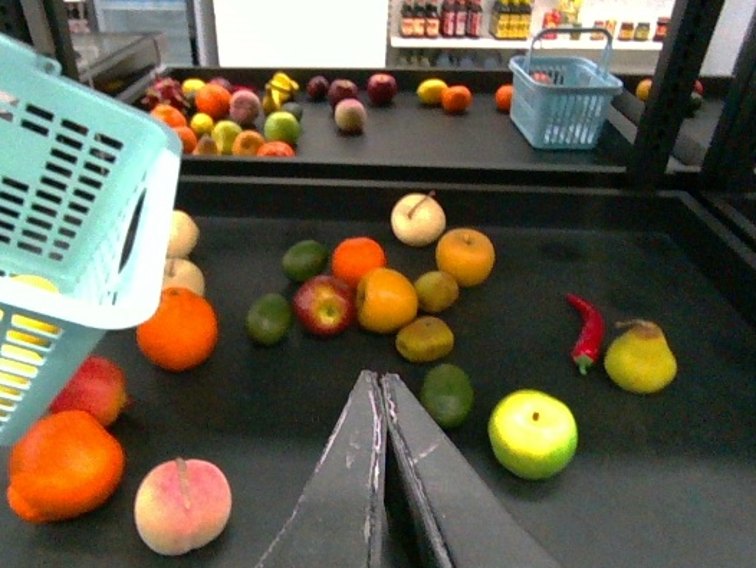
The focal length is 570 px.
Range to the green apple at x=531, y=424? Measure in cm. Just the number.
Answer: 55.7
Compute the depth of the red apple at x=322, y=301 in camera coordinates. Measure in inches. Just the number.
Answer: 29.2
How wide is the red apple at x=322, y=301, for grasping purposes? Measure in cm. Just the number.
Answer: 7.9
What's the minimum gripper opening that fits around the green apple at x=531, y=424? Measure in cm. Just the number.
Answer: 8.3
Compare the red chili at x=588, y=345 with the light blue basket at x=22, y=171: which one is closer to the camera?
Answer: light blue basket
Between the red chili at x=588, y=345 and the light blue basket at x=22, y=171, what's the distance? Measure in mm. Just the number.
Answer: 677
